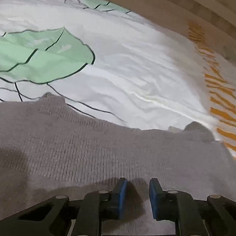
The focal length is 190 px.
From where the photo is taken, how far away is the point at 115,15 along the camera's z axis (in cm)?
55.7

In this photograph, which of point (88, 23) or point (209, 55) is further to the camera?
point (209, 55)

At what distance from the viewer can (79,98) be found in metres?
0.27

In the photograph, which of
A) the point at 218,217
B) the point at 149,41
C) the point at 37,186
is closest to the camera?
the point at 218,217

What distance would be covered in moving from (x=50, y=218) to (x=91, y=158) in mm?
93

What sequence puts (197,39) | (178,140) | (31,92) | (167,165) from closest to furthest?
(167,165) → (178,140) → (31,92) → (197,39)

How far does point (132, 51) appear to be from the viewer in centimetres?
43.6

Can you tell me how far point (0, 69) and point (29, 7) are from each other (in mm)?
302

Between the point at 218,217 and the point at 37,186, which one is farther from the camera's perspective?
the point at 37,186

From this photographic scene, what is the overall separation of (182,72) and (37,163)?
1.289ft

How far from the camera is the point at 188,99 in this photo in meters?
0.36

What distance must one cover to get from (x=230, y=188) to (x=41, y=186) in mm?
199

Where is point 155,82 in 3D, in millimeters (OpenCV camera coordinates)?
(72, -69, 363)

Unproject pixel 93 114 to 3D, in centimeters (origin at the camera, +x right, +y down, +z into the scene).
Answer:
(-3.3, -0.5, 25.2)

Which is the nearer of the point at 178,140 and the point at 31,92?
the point at 178,140

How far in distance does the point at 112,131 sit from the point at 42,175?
83 millimetres

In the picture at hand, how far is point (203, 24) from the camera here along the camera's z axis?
874 millimetres

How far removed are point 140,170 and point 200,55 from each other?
555 millimetres

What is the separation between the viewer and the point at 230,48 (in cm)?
83.2

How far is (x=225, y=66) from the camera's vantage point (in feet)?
2.05

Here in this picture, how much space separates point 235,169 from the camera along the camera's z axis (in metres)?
0.21

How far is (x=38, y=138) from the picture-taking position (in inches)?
6.27

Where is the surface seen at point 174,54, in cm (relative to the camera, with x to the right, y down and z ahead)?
(15.2, -17.9, 49.8)
